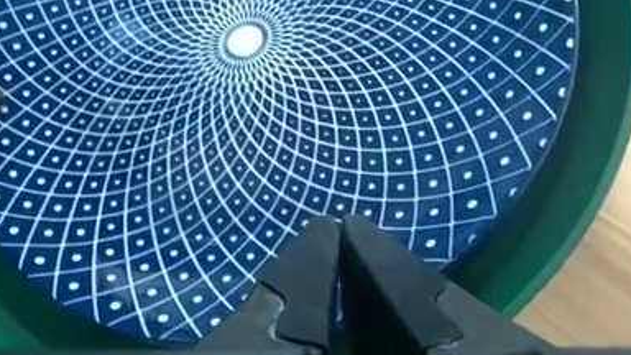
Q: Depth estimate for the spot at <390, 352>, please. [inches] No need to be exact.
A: 3 inches
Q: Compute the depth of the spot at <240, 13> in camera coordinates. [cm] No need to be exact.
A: 20 centimeters
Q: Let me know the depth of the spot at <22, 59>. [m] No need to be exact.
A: 0.20 meters
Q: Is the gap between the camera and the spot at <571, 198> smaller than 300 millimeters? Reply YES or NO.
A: YES
